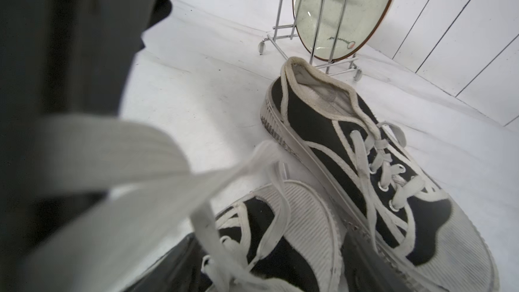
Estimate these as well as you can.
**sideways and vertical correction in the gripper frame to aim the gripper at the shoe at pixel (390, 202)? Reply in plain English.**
Aligning the claw with the shoe at pixel (390, 202) in the gripper frame takes 9.1 centimetres right and 2.9 centimetres down.

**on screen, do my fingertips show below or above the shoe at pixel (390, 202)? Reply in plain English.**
In the image, the fingertips are below the shoe at pixel (390, 202).

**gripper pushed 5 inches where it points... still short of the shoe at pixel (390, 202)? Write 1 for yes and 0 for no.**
0

